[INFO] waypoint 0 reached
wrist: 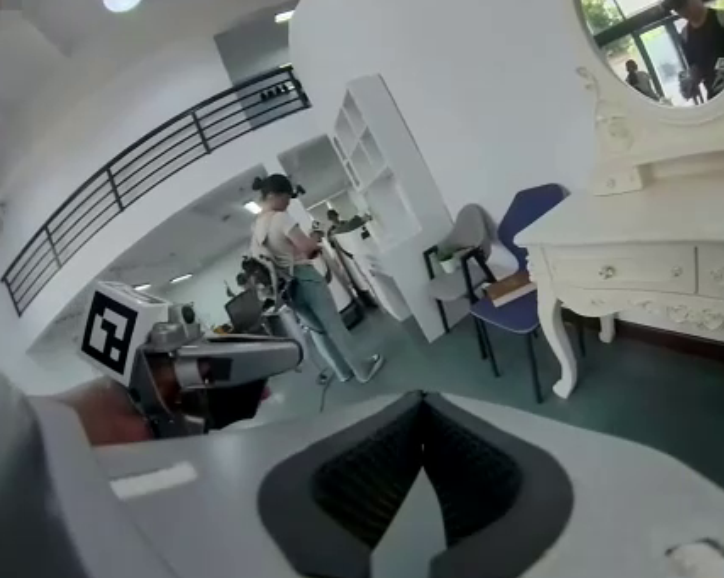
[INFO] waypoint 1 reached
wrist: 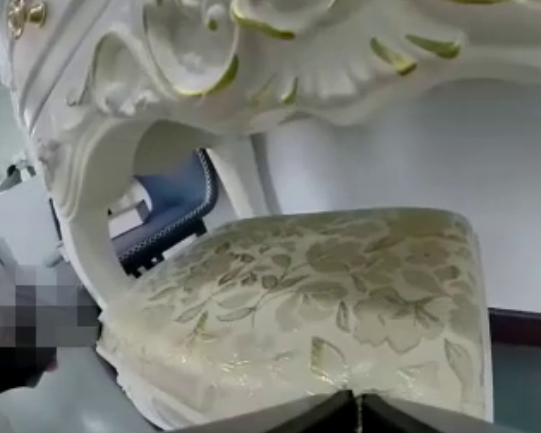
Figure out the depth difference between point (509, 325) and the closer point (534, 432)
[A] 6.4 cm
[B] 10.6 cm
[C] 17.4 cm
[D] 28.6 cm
C

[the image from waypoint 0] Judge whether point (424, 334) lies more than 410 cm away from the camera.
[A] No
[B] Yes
A

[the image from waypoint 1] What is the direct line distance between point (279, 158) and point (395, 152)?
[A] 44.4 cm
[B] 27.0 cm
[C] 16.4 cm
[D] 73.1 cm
B

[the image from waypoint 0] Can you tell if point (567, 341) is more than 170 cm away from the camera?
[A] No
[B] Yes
A

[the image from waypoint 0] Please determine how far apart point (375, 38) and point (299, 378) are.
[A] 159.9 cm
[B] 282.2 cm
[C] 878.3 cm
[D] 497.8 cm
B

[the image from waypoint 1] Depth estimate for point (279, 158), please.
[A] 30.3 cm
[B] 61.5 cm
B

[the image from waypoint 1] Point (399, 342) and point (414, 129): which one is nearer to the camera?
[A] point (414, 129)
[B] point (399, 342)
B

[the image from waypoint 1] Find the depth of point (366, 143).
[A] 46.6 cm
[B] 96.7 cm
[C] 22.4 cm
A

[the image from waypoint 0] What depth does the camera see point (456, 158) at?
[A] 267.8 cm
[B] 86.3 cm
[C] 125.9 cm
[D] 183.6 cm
C

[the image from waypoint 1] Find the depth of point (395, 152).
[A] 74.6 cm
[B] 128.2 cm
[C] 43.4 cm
C

